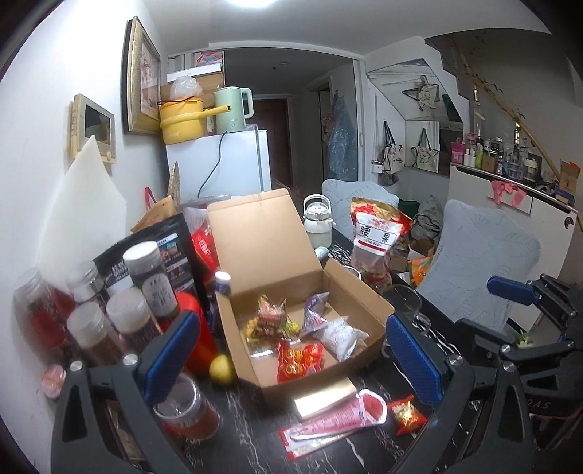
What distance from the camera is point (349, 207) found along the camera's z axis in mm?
969

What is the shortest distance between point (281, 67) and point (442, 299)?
2591mm

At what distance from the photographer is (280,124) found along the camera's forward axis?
3578 mm

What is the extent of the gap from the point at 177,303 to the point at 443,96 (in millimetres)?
3386

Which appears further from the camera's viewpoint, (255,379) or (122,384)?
(255,379)

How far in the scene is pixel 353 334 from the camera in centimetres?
39.4

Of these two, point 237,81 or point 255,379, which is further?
point 237,81

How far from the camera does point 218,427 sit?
0.266m

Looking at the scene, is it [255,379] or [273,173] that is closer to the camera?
[255,379]

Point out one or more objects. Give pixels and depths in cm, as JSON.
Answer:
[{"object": "gold bar", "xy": [324, 396], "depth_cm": 29.4}, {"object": "tall snack bag", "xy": [375, 241], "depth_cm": 52.8}, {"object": "small red candy packet", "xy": [407, 414], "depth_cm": 23.9}, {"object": "lemon", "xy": [222, 368], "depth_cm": 33.8}, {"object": "white kettle", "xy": [317, 226], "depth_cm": 75.2}, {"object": "long pink pouch", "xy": [335, 419], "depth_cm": 26.5}]

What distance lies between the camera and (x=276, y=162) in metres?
3.855

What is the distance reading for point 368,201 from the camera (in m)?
0.542

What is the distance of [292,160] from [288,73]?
70.95 inches

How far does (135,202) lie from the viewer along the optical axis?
0.654 m

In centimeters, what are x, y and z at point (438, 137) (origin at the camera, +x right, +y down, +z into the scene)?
(181.9, -134.5, 207.0)

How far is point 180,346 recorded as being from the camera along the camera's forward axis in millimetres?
84

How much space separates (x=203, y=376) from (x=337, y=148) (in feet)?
7.548

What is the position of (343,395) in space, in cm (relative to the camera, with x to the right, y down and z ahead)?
(8.5, 23.6, 29.1)
